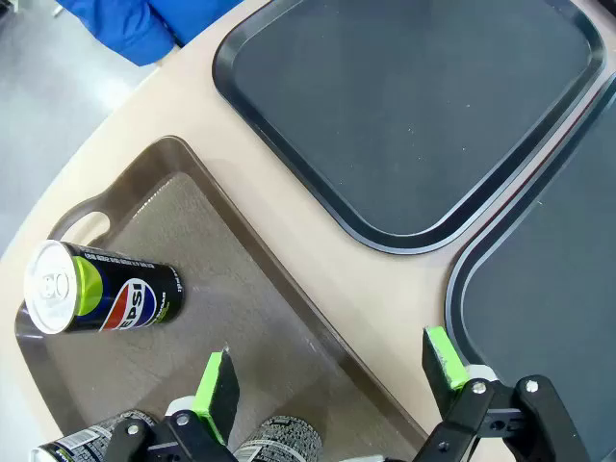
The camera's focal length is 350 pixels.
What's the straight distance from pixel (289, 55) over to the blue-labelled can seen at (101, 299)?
24.0 centimetres
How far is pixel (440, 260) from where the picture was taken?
23.6 centimetres
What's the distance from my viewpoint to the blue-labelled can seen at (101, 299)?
16.0 centimetres
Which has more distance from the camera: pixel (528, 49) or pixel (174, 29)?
Pixel (174, 29)
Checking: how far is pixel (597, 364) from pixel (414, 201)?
20.7 centimetres
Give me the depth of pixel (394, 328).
23.5 centimetres
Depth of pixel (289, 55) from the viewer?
26.8 centimetres
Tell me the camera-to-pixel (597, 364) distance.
20.5 centimetres
